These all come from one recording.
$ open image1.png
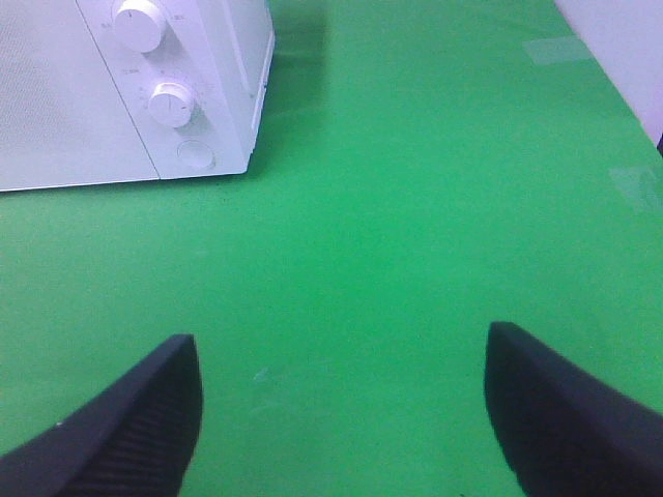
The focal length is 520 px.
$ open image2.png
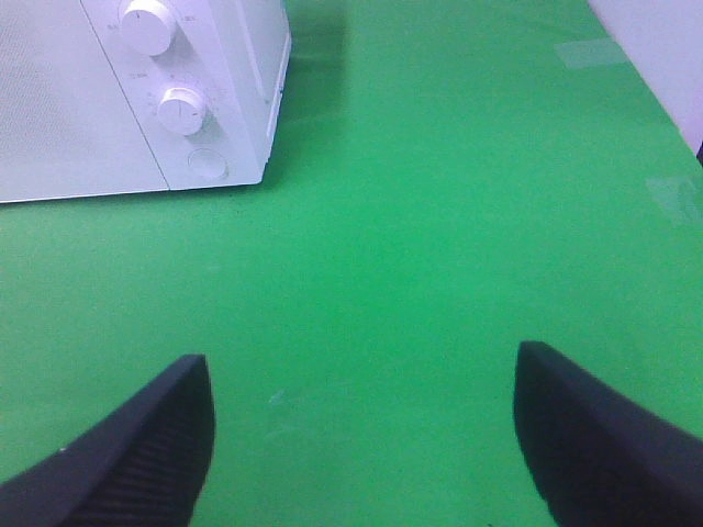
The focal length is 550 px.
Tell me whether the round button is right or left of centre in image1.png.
left
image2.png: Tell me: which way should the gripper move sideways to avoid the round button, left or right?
right
